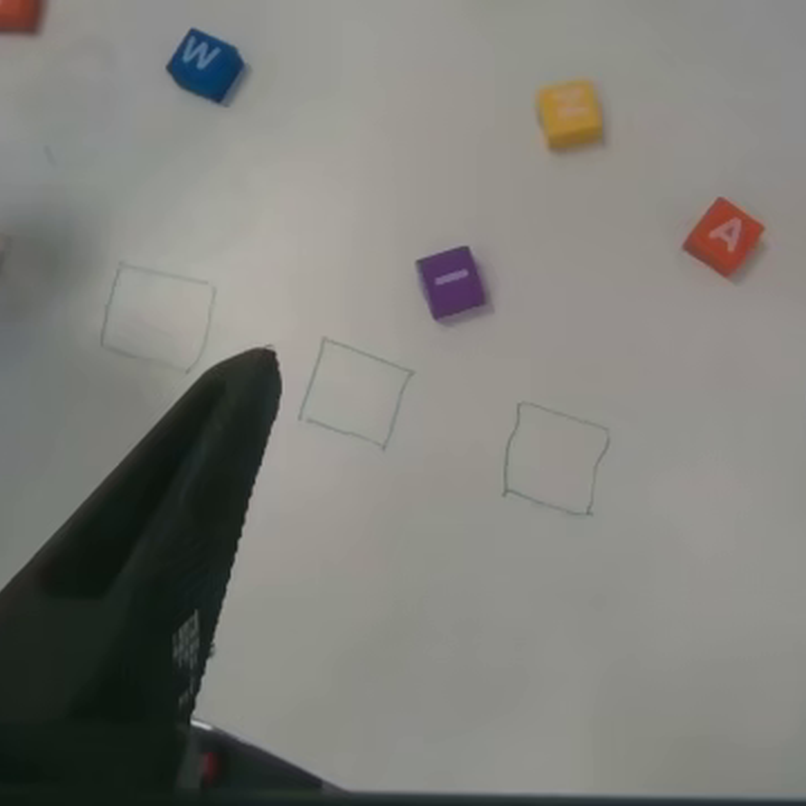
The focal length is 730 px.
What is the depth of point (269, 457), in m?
0.381
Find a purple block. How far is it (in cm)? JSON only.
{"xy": [453, 283], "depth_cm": 38.0}
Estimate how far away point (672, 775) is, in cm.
35.3
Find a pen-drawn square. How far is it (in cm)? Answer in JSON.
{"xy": [357, 381], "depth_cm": 38.8}
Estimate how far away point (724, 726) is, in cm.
35.7
